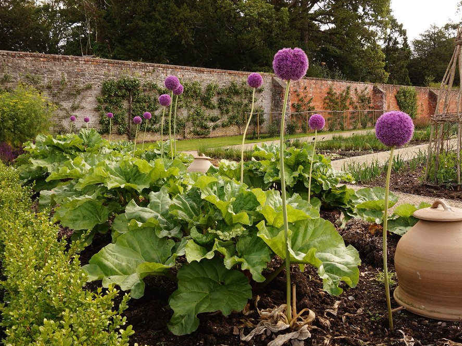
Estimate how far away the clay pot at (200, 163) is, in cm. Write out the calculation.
Opposite edges: (189, 164), (211, 164)
Physical size ≈ 23.9 cm
Apparent size = 211 - 189 = 22 px
Focal length ≈ 370 px
Depth = focal length · physical size / apparent size = 370 · 23.9 / 22 = 402.0 cm
